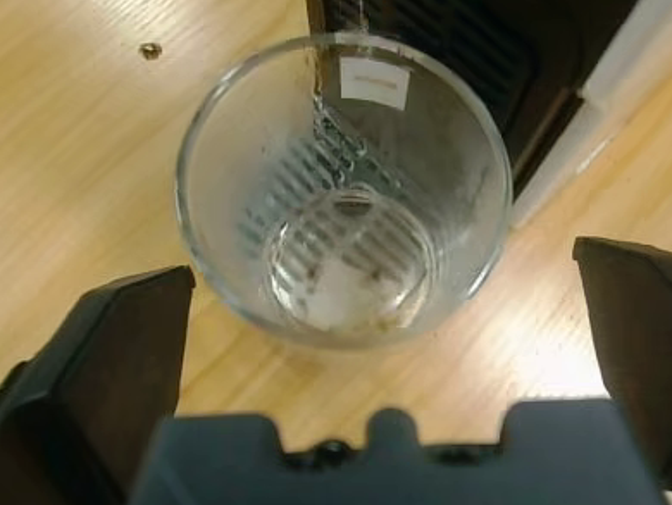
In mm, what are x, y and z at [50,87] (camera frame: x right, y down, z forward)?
(-127, -73, 248)

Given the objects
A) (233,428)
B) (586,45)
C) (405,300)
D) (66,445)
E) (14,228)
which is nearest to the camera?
(233,428)

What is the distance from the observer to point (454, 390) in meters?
0.198

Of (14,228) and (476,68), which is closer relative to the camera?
(476,68)

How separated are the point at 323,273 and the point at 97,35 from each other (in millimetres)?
165

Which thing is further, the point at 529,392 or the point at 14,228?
the point at 14,228

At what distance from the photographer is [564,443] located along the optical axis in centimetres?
4.9

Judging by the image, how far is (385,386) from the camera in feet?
0.652

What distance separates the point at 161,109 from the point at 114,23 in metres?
0.052

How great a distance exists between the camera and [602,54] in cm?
9.9

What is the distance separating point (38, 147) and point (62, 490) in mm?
198

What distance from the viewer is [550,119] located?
0.125 meters

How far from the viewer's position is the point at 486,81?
12.8 cm

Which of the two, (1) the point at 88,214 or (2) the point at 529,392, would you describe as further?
(1) the point at 88,214

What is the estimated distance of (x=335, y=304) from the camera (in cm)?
18.4

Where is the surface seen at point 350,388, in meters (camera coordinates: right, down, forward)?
(0.006, 0.054, 0.199)

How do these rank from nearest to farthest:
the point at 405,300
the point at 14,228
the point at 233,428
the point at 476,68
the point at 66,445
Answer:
the point at 233,428 < the point at 66,445 < the point at 476,68 < the point at 405,300 < the point at 14,228

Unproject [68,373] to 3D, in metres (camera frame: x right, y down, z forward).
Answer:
(-0.040, 0.018, 0.078)

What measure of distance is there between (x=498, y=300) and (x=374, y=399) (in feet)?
0.219

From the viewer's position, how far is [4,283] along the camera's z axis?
0.714 ft

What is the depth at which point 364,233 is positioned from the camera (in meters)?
0.189

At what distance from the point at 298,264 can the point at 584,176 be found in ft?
0.452

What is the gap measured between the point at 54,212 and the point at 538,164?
0.635 feet
